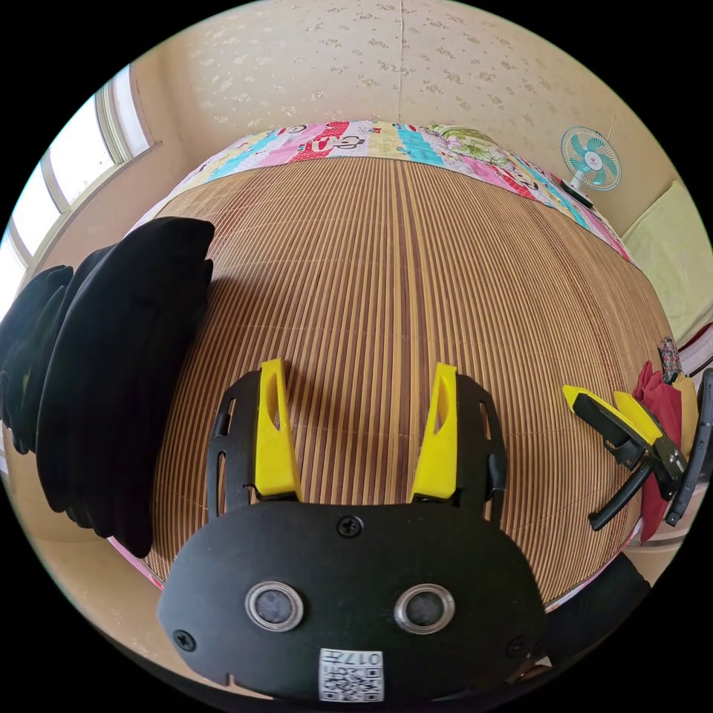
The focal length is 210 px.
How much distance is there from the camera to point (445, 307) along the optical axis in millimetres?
174

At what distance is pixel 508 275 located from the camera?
0.641 feet

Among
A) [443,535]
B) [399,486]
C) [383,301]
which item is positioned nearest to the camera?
[443,535]

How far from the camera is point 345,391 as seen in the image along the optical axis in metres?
0.147

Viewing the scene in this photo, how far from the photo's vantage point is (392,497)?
4.75 inches

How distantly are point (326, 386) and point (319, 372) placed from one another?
0.012m

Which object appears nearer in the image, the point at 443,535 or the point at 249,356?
the point at 443,535

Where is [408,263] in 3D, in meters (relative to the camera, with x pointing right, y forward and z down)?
(0.048, 0.193, -0.102)

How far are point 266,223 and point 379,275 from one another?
0.597 ft

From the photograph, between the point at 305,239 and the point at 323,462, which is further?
the point at 305,239

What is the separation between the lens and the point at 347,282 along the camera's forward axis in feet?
0.599

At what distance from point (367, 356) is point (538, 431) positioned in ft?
0.526

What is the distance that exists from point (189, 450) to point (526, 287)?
0.384 metres

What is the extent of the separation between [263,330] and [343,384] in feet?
0.279

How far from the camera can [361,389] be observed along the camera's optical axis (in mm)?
148

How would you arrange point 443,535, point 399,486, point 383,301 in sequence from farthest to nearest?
point 383,301 → point 399,486 → point 443,535

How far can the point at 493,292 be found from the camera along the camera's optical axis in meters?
0.185

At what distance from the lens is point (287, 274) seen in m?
0.189

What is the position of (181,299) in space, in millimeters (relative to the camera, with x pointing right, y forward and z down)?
(-163, 143, -59)

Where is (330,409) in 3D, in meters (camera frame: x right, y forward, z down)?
(-0.021, 0.142, 0.031)

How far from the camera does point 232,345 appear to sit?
0.530 feet

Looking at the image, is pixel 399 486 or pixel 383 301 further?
pixel 383 301
